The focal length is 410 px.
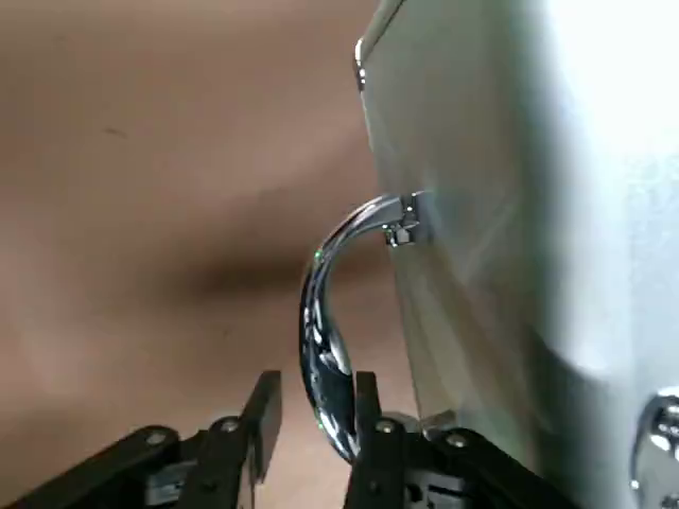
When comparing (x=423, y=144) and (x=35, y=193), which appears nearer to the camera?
(x=423, y=144)

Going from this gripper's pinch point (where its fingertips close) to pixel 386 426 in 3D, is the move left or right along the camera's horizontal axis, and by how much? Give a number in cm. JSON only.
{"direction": "right", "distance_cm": 2.0}

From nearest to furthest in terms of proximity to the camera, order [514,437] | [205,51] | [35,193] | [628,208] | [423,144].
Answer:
[628,208], [514,437], [423,144], [205,51], [35,193]

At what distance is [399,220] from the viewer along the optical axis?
163mm

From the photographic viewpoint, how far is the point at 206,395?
0.41m

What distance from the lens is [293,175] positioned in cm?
35.3

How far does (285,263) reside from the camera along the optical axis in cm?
37.3

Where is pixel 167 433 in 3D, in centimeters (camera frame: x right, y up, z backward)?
(-4.5, -4.5, -10.6)

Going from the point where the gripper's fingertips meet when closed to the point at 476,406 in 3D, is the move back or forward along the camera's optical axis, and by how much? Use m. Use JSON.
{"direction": "back", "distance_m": 0.027}

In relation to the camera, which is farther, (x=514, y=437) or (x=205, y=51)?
(x=205, y=51)

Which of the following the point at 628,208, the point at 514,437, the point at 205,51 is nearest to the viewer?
the point at 628,208

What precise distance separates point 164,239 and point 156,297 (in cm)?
5.9

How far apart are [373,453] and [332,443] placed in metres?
0.06

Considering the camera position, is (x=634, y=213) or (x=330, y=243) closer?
(x=634, y=213)

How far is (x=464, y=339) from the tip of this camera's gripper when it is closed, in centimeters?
5.8

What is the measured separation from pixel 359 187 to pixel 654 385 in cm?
28.6

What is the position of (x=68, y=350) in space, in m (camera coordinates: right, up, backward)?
(-0.279, -0.092, -0.416)

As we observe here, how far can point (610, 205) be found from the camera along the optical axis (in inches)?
3.06

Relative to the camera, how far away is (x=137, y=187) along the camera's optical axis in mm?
368

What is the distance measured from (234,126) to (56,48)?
0.17 m

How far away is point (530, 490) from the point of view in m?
0.08

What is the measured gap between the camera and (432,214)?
0.481 ft

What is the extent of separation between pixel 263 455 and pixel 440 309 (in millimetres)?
81

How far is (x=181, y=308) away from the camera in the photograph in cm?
39.3

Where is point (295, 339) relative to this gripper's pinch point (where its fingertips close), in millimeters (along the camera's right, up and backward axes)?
(-35, -25, -235)

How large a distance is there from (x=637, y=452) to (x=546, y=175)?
0.194 feet

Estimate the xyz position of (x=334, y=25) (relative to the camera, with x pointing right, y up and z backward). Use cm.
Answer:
(-0.5, 18.4, -32.1)
